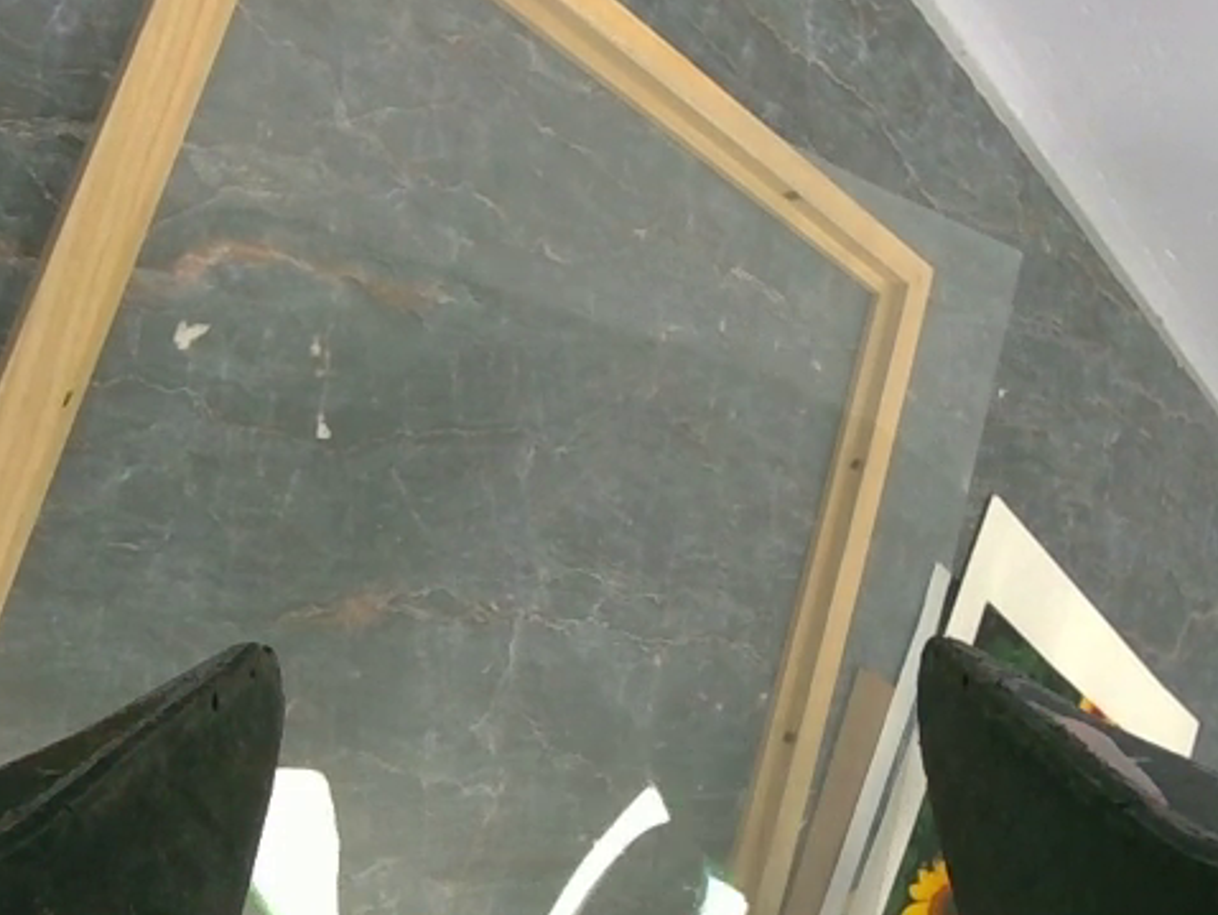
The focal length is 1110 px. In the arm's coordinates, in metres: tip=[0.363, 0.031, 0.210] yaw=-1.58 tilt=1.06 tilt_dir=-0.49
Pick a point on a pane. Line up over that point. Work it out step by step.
Pane: pixel (444, 467)
Where the gripper would land: (144, 603)
Error right in the image ≈ 0.096 m
Error up in the image ≈ 0.041 m
Image right, in the arm's axes = (cos(yaw), sin(yaw)) = (cos(-1.58), sin(-1.58)) = (-0.009, -1.000)
Image up, in the arm's axes = (-sin(yaw), cos(yaw)) = (1.000, -0.009)
Move = error right × image right + error up × image up = 0.096 × (-0.009, -1.000) + 0.041 × (1.000, -0.009) = (0.040, -0.096) m
New position = tip + move = (0.363, 0.031) + (0.040, -0.096) = (0.403, -0.065) m
Length of the move = √(0.040² + (-0.096)²) = 0.104 m
Lined up already (within 0.02 m)? 0.104 ≥ 0.02, so no
